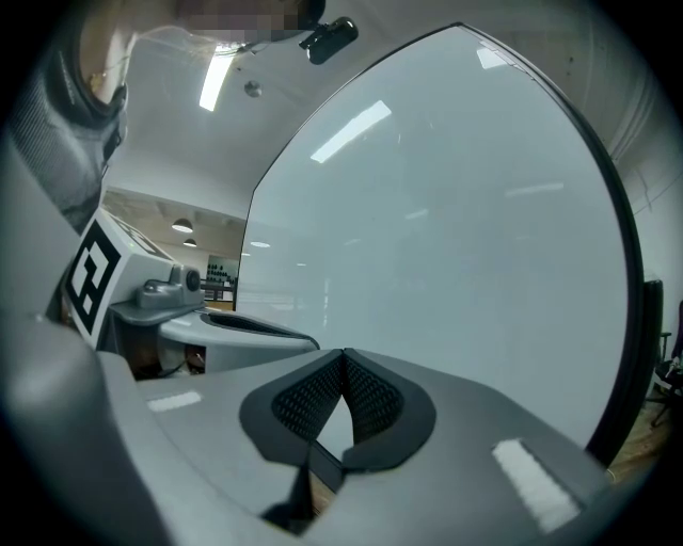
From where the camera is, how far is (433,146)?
5.82 inches

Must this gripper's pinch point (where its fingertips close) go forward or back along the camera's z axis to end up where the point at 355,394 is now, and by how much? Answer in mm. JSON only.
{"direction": "back", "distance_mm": 22}

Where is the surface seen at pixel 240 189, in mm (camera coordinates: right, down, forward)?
(-1788, -1396, 2336)

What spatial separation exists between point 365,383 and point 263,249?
572 mm

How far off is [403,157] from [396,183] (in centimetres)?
4.0

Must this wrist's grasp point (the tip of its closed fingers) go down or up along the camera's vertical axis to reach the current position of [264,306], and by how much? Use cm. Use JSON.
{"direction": "down", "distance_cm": 6.2}

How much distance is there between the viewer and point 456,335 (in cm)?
12.4

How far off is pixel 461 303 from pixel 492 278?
0.113ft

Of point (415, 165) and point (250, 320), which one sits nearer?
point (250, 320)

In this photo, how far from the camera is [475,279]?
118 millimetres

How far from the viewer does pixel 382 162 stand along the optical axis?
7.98 inches

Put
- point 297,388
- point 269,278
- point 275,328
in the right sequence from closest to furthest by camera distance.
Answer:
point 297,388
point 275,328
point 269,278

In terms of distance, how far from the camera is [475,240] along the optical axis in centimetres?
12.0

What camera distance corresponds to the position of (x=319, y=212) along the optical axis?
0.305 meters

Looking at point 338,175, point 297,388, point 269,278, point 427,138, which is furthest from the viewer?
point 269,278

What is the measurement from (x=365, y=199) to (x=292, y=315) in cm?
27.0

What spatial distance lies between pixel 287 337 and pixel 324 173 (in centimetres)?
32.5

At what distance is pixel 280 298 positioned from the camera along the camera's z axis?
388 mm

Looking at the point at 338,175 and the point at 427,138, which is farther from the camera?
the point at 338,175

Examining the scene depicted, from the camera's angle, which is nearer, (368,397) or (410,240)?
(368,397)

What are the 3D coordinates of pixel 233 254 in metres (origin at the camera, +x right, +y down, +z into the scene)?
(-3.684, -0.517, 4.726)

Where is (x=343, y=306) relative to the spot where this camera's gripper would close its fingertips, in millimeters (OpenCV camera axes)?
(5, 1, 124)

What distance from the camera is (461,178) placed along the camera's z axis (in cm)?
12.8

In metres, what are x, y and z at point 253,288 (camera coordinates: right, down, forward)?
(-0.351, 0.072, 0.574)

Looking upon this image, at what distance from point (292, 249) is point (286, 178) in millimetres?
291

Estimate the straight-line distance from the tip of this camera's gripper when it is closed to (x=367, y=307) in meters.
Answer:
0.100

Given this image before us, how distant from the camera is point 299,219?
1.196 feet
